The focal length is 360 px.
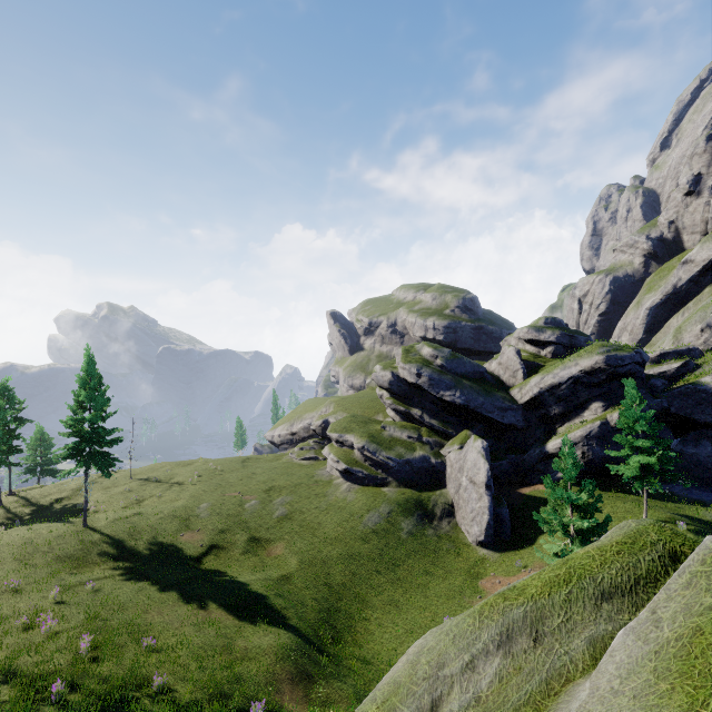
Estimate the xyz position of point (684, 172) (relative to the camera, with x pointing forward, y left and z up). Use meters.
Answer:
(63.97, -59.07, 32.88)

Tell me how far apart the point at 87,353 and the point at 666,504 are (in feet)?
166

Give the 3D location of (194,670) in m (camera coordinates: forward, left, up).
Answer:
(16.69, 7.59, -14.73)

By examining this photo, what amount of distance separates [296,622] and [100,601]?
11739mm

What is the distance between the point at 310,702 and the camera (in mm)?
16688

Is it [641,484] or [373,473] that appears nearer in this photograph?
[641,484]

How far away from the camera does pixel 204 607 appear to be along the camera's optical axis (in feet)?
72.1

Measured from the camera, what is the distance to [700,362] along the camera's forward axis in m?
36.4

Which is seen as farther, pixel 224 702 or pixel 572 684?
pixel 224 702

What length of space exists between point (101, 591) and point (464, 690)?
91.9ft

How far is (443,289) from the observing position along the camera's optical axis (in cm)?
7319

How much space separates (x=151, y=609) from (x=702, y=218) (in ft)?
297

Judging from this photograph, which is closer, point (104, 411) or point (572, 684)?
point (572, 684)

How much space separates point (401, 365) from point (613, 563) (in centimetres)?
3958

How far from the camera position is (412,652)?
4.27 metres

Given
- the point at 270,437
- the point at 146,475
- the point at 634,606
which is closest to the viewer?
the point at 634,606

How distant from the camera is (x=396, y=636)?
73.3 ft

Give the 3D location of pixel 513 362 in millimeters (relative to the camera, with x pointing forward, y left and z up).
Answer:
(41688, -18434, -717)

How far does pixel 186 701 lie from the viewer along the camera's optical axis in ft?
48.6

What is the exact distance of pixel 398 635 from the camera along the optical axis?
2242 cm

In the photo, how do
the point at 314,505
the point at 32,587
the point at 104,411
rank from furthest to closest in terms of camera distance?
1. the point at 314,505
2. the point at 104,411
3. the point at 32,587

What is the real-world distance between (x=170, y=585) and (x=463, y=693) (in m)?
27.2

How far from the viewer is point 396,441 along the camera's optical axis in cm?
4106
